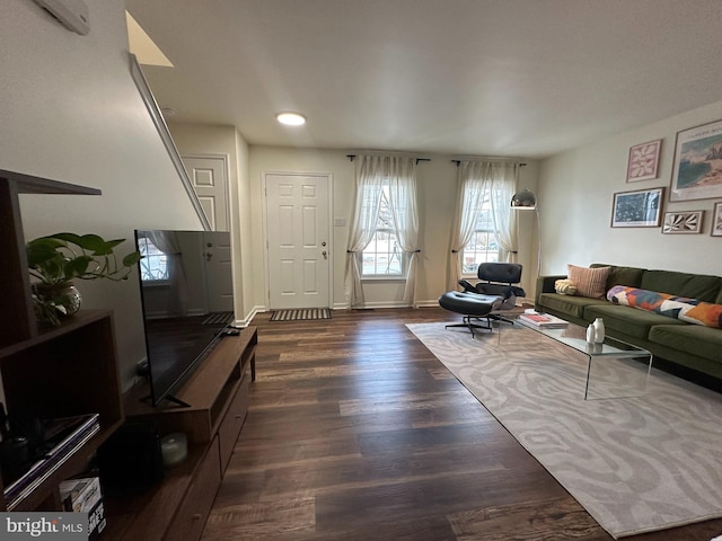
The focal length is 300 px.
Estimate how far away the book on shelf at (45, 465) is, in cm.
74.8
